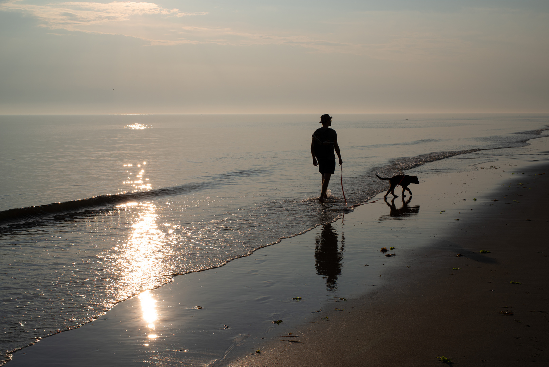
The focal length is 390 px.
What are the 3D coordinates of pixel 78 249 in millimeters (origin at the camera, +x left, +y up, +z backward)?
(3645, -1221, -7172)

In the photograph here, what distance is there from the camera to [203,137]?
6016 centimetres

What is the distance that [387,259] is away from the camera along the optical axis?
6027mm

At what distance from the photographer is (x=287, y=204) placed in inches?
443

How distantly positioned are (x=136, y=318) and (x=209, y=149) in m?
32.9

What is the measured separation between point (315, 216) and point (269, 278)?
13.9ft

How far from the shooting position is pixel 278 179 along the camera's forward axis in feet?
56.3

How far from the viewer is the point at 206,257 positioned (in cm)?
655

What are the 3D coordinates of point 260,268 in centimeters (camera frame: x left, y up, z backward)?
(21, -130, -586)

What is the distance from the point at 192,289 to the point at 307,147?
34.7 meters

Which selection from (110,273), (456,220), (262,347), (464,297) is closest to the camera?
(262,347)

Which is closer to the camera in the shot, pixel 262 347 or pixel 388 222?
pixel 262 347

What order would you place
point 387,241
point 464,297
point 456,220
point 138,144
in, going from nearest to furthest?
point 464,297
point 387,241
point 456,220
point 138,144

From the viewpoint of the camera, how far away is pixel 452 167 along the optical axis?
62.0 feet

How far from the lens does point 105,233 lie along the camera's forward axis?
8398 mm

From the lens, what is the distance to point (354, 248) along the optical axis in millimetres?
6664

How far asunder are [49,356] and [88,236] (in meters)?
4.98

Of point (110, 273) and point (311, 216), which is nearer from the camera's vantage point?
point (110, 273)

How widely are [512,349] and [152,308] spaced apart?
12.1 feet

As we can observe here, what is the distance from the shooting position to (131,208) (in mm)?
11781

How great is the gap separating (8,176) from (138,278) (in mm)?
18150

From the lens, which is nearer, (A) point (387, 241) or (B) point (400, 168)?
(A) point (387, 241)

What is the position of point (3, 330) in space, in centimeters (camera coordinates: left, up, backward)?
(289, -156, -411)
